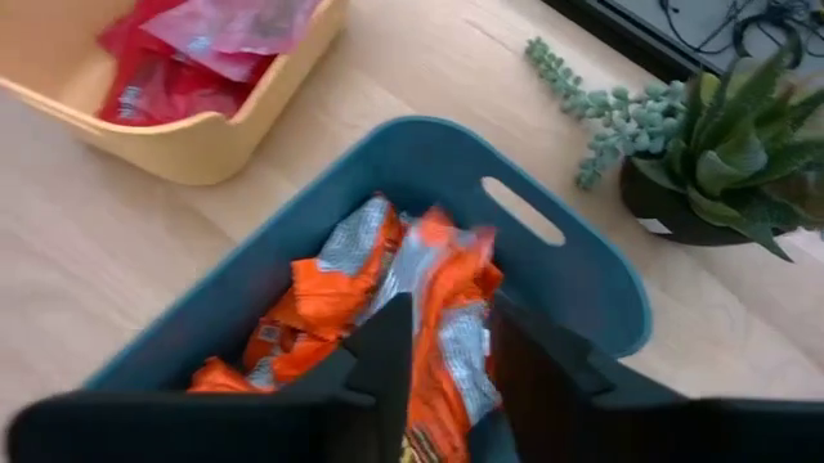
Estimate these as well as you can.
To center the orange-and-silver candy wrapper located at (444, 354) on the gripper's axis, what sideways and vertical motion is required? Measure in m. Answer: 0.003 metres to the right, 0.060 metres down
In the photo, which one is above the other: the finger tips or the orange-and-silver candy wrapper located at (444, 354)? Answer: the finger tips
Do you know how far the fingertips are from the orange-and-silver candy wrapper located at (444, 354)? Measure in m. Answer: 0.085 metres
